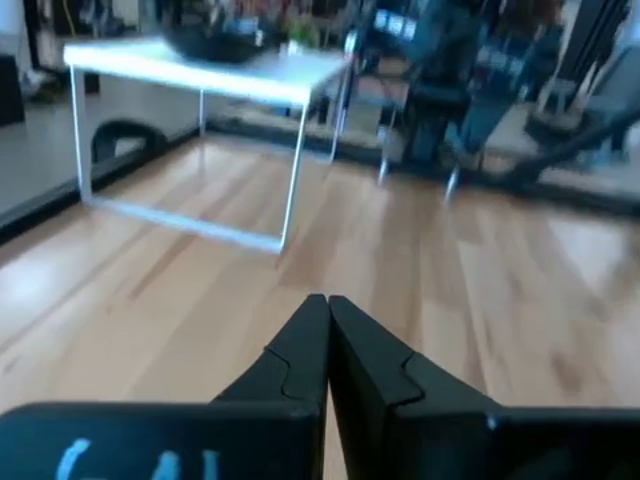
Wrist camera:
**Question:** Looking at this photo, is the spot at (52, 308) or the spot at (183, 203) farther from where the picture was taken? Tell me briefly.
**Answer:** the spot at (183, 203)

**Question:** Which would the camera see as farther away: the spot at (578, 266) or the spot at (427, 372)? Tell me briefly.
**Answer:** I'd go with the spot at (578, 266).

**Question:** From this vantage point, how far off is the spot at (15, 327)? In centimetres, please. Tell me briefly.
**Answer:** 28.2 cm or so.

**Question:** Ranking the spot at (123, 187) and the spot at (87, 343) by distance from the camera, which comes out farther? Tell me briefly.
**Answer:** Probably the spot at (123, 187).

